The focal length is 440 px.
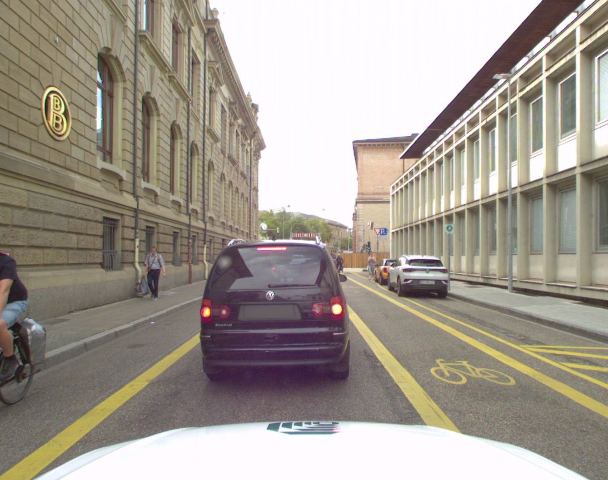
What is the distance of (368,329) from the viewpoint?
358 inches

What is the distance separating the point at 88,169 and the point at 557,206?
1513 centimetres

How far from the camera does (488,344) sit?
7.77 m

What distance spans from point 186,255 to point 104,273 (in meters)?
9.23

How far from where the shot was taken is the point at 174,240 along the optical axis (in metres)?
20.5

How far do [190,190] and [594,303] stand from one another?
1953 cm

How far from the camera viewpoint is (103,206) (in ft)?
42.0

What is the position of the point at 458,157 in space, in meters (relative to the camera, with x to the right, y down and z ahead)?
(8.78, -4.61, 25.52)

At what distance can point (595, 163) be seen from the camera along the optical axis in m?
13.1

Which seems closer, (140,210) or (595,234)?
(595,234)

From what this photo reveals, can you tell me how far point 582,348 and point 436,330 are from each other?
2.53 m

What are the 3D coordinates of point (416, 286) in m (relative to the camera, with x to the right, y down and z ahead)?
(4.11, 1.72, 16.39)

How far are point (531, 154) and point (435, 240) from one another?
1223 centimetres

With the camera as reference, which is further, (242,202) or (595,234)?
(242,202)

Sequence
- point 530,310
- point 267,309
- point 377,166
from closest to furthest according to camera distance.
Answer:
point 267,309 → point 530,310 → point 377,166

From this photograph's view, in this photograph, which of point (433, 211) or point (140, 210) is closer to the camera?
point (140, 210)

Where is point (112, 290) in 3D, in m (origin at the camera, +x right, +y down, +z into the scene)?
(-5.77, 1.51, 13.02)

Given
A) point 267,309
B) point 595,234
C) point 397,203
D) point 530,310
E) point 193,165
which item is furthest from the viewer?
point 397,203

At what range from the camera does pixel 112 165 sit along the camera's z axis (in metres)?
14.3

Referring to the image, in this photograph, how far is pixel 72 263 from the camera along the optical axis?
10.9 meters

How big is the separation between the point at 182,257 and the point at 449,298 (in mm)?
12350

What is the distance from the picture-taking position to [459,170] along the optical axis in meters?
25.4

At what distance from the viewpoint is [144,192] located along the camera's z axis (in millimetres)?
16582
